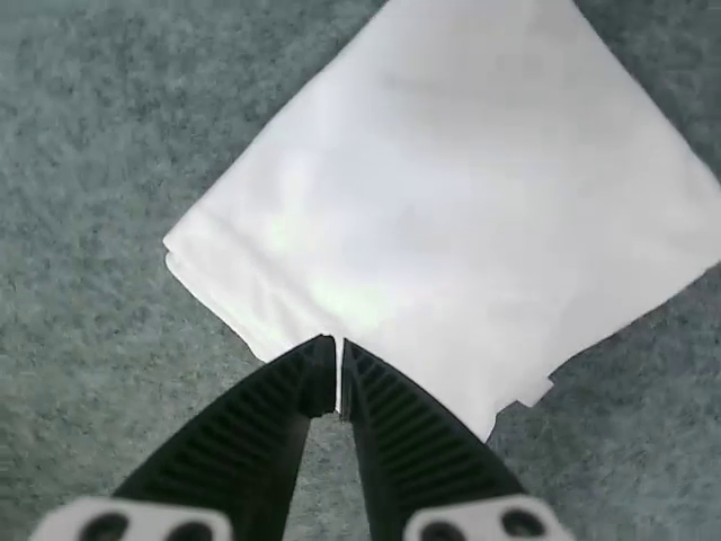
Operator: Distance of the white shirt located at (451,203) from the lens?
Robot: around 8.0 inches
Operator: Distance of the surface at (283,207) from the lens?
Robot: around 8.2 inches
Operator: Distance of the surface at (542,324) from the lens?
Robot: around 8.4 inches
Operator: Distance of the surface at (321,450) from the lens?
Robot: around 9.6 inches
